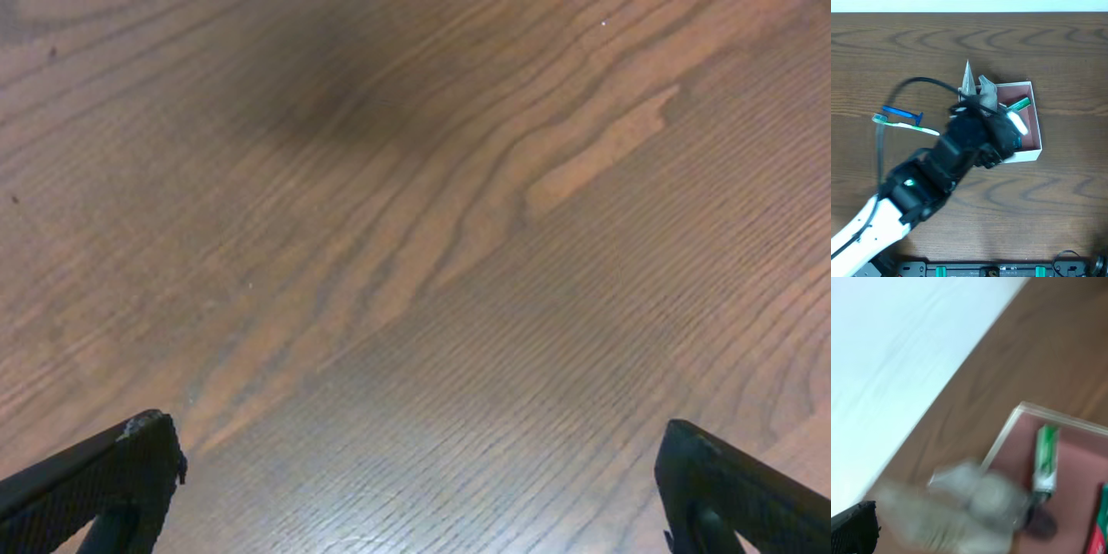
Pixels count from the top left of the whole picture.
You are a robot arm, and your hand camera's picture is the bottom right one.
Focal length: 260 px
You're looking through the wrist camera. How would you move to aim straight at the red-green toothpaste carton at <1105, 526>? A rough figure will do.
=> Just 13 centimeters to the right and 17 centimeters down.
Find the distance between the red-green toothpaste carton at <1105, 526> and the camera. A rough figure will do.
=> About 30 centimeters.
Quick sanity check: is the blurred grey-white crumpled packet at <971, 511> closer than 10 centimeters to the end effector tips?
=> no
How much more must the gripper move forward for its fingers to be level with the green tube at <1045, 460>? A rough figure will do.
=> I'd say 20 centimeters.
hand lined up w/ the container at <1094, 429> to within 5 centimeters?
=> no
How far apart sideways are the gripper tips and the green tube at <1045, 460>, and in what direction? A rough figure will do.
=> Close to 6 centimeters to the right.
